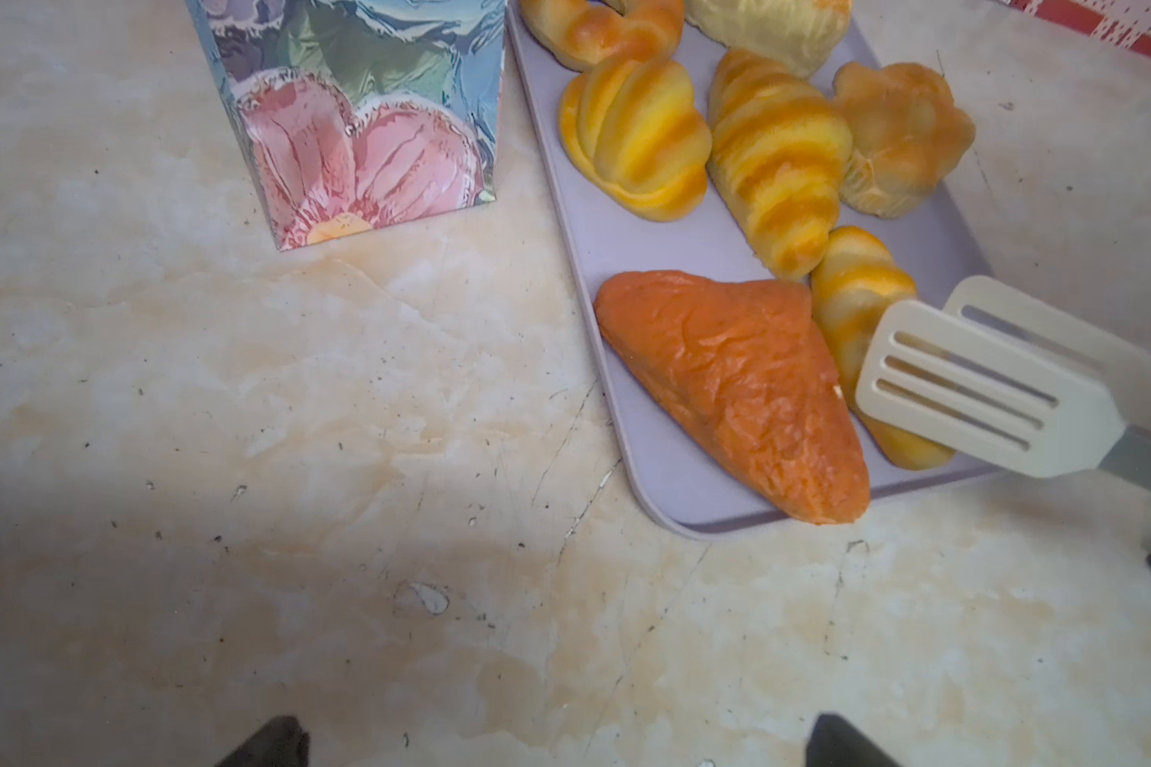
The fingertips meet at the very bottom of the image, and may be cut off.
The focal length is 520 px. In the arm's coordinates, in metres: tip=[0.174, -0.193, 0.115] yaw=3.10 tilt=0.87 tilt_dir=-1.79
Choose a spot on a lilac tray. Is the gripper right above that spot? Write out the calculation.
Lilac tray: pixel (698, 502)
Going straight down, the gripper lands at: (487, 715)
Gap right in the picture ≈ 0.094 m
Gap up in the picture ≈ 0.083 m
Picture right, in the arm's axes = (cos(yaw), sin(yaw)) = (cos(3.10), sin(3.10)) = (-0.999, 0.042)
Picture up, in the arm's axes = (-sin(yaw), cos(yaw)) = (-0.042, -0.999)
Move = gap right * picture right + gap up * picture up = 0.094 * (-0.999, 0.042) + 0.083 * (-0.042, -0.999) = (-0.097, -0.079) m
New position = tip + move = (0.174, -0.193) + (-0.097, -0.079) = (0.077, -0.272) m
Length of the move = sqrt((-0.097)^2 + (-0.079)^2) = 0.125 m
Lined up (within 0.02 m)? 0.125 >= 0.02, so no
